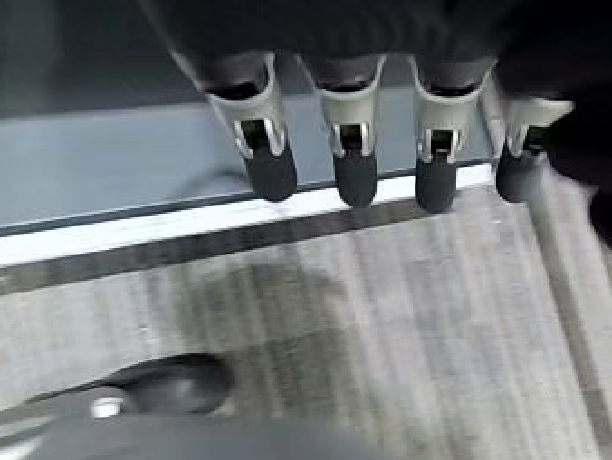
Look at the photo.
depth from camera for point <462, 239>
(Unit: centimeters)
67.4
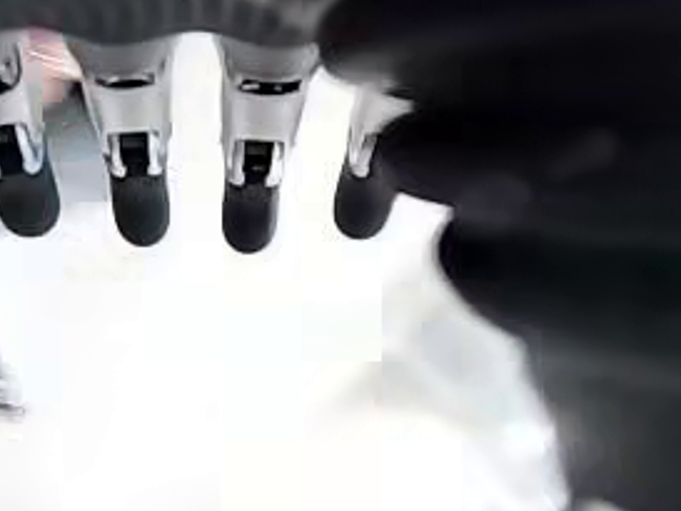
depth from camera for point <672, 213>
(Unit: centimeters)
6.6
